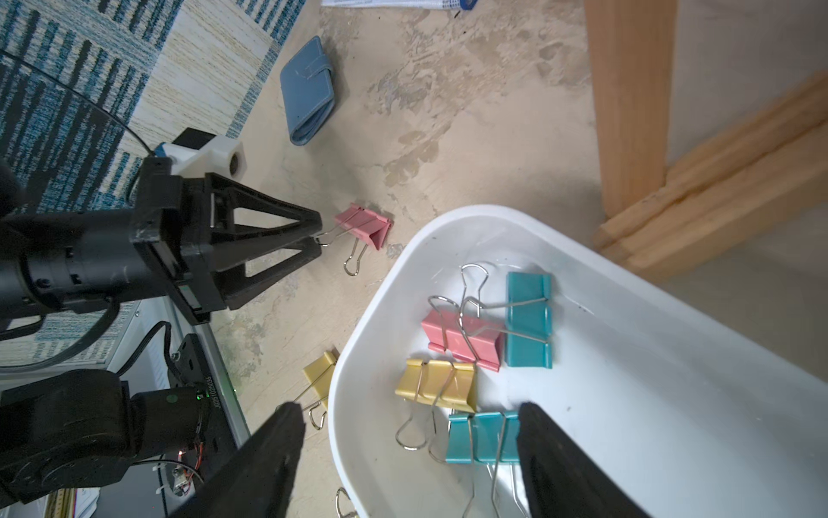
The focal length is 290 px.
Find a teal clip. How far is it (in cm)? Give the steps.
Position in the image: (527, 317)
Endpoints: (507, 319), (551, 320)
Span in the image = sqrt((551 - 507)**2 + (320 - 319)**2) = 44 px
Real span ~ 2.6 cm
Distance from the camera = focal length * real span / span in the image = 290 * 2.6 / 44 = 17.1 cm
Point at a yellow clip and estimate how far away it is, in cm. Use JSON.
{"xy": [458, 398], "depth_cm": 18.1}
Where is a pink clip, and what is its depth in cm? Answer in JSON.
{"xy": [369, 225], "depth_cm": 25.8}
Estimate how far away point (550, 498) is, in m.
0.078
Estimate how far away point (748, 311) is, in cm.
13.6
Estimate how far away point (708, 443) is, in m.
0.134
